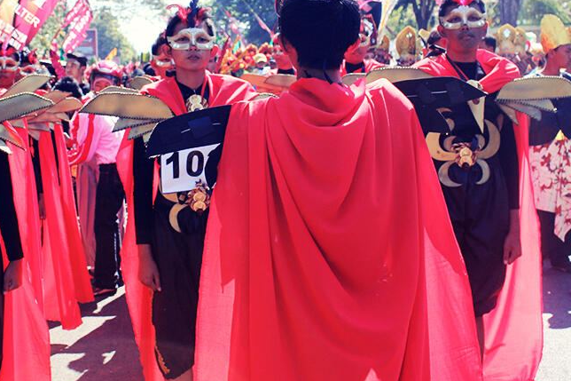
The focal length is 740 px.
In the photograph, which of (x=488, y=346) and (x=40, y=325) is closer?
(x=40, y=325)

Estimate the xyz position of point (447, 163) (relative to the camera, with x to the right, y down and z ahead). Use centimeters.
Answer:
(87, -14, 401)

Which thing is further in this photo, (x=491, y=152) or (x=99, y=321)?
(x=99, y=321)

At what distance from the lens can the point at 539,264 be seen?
14.6 ft

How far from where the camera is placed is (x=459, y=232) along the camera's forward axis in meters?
4.02

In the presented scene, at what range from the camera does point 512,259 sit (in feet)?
13.3

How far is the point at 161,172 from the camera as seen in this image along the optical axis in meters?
3.14

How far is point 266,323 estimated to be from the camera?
2.28 m

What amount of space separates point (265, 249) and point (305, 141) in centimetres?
35

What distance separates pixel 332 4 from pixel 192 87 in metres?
1.66

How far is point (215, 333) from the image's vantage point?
2528 millimetres

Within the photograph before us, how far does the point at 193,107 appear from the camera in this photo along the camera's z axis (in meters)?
3.75

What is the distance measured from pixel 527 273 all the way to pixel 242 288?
2641 mm

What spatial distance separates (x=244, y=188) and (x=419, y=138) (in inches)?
23.2

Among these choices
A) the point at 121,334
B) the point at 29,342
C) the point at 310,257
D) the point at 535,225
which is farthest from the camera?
the point at 121,334

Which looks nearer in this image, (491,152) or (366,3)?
(491,152)

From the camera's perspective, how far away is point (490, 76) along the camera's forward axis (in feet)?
13.3

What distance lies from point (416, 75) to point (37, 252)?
7.60 ft

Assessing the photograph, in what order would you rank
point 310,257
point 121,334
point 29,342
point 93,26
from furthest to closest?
1. point 93,26
2. point 121,334
3. point 29,342
4. point 310,257

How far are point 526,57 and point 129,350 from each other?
1159 cm

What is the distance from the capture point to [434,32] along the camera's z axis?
5436 mm

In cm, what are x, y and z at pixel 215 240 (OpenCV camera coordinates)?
(-23, 17, 246)

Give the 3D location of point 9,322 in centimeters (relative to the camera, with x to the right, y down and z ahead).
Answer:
(-135, 65, 359)
